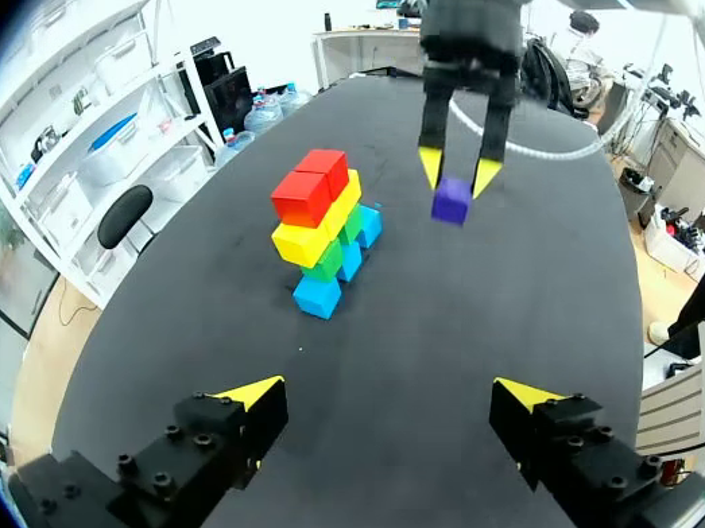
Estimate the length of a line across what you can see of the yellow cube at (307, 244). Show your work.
Real span ≈ 4.0 cm
Opposite edges: (277, 247), (328, 243)
Span in pixels = √((328 − 277)² + (247 − 243)²) = 51 px
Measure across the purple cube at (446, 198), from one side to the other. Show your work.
Real span ≈ 3.0 cm
Opposite edges: (434, 196), (468, 204)
Span in pixels = √((468 − 434)² + (204 − 196)²) = 35 px
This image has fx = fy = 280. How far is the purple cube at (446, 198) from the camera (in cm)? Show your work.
Distance = focal length × real span / span in pixels = 280 × 3.0 / 35 = 24.0 cm
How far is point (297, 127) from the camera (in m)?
0.492
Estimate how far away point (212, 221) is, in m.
0.347
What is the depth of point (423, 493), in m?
0.169
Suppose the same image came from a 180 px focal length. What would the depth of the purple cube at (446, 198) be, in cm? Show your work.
Distance = focal length × real span / span in pixels = 180 × 3.0 / 35 = 15.4 cm
